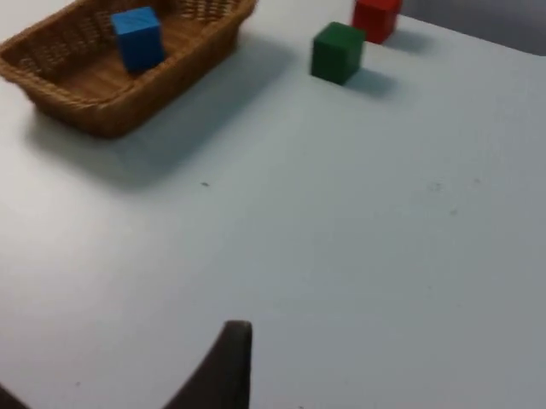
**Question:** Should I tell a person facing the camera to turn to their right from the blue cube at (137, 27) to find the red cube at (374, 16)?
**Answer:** no

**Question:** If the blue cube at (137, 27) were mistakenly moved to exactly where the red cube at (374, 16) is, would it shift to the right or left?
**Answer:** right

